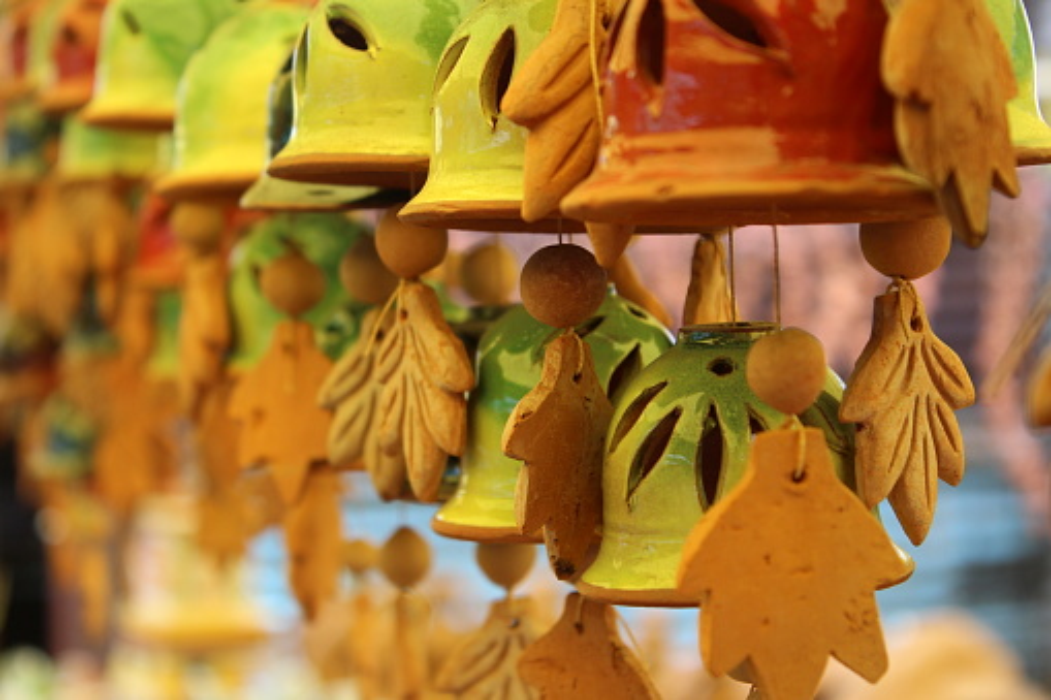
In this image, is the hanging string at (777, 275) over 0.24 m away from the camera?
Yes.

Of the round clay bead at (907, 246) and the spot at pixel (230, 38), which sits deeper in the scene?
The spot at pixel (230, 38).

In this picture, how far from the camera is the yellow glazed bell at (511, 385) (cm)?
68.0 cm.

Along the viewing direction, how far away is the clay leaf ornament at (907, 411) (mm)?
593 mm.

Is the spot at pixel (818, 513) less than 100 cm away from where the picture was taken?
Yes.

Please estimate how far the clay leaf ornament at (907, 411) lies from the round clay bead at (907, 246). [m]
0.040 m.

